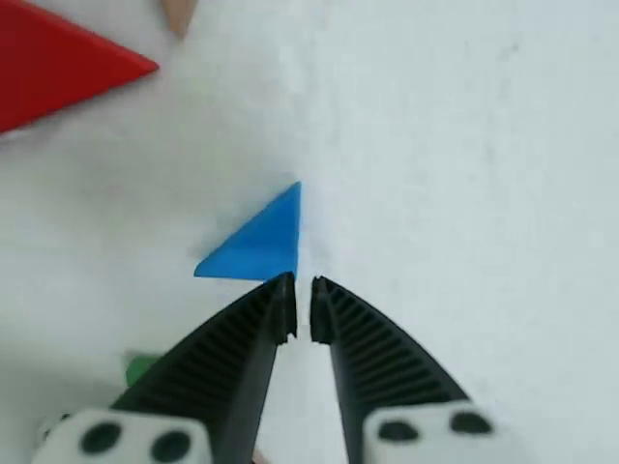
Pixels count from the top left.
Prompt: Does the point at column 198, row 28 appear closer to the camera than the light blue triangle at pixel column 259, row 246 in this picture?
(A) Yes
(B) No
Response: A

